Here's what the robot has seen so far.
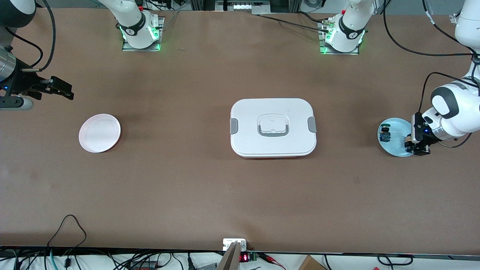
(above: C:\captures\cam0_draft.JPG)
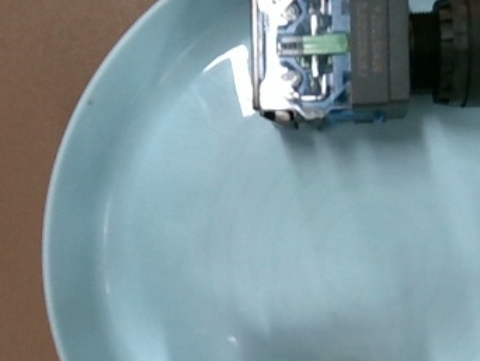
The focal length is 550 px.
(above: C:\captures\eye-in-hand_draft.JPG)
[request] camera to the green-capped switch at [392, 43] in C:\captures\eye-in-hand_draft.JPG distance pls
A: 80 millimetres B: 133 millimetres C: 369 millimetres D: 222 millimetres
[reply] B
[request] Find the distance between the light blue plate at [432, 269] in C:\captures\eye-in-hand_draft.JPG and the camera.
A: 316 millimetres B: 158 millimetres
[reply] B
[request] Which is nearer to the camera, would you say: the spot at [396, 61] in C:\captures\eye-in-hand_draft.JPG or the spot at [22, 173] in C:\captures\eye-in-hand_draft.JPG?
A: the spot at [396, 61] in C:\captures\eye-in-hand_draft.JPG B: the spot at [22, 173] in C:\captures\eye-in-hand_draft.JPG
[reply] A
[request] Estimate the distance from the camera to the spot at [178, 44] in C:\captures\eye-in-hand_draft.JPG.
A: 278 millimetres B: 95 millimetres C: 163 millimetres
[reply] C
